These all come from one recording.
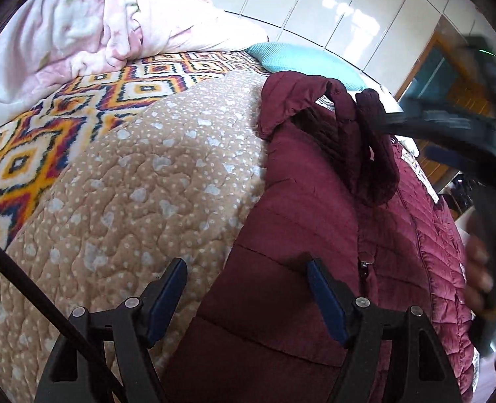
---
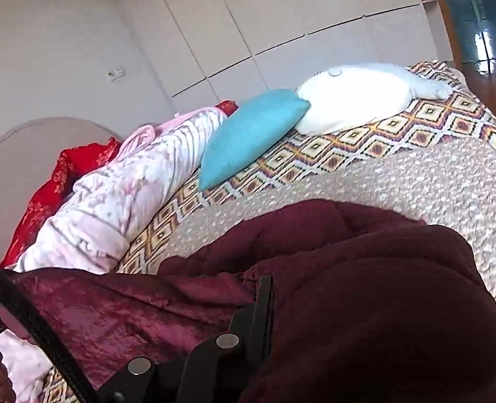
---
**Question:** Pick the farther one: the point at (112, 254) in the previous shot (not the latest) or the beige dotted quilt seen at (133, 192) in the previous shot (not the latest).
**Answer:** the beige dotted quilt seen at (133, 192) in the previous shot (not the latest)

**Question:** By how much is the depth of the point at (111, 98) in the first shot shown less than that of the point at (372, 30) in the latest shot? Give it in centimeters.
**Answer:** 141.5 cm

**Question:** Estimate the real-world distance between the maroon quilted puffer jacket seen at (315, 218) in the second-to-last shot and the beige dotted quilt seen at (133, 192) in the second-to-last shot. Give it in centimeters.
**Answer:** 14.3 cm

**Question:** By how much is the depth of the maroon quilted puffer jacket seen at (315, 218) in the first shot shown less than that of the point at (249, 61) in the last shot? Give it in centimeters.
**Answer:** 184.7 cm

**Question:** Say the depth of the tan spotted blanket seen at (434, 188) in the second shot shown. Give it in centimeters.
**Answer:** 44.9 cm

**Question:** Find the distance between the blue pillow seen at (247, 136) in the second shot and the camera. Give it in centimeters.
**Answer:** 92.0 cm

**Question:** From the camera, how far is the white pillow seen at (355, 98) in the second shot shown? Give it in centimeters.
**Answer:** 78.0 cm

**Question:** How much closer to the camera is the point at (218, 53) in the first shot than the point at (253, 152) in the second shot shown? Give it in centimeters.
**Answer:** 32.2 cm

